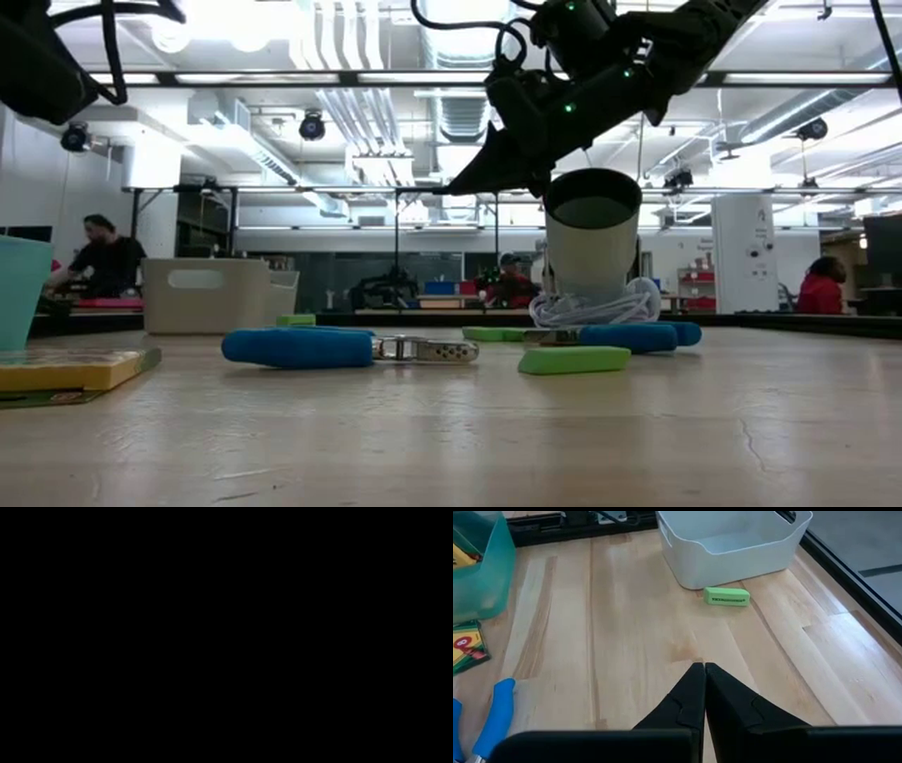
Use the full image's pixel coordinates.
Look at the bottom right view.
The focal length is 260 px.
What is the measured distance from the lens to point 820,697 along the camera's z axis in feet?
0.849

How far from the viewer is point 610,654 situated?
300 millimetres

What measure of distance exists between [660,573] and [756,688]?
0.223 meters

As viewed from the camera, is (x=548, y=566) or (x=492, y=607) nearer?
(x=492, y=607)

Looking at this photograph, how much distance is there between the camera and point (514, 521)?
0.467m

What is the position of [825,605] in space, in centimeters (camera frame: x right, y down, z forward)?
(19.9, -4.3, 34.2)

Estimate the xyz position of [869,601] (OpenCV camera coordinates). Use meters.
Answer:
(0.251, -0.047, 0.329)

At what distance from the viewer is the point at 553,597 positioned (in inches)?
14.36

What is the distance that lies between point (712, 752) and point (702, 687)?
173 mm

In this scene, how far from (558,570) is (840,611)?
415 mm

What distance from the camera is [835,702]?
10.02 inches

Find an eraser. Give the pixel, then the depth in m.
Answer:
(726,596), 0.335 m

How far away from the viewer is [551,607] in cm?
35.3

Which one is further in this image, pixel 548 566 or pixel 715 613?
pixel 548 566

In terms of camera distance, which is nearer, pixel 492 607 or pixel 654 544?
pixel 492 607

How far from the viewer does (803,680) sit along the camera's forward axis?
0.890 feet

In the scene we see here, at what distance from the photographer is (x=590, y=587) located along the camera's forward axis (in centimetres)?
37.7

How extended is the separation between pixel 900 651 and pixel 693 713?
1.108 feet
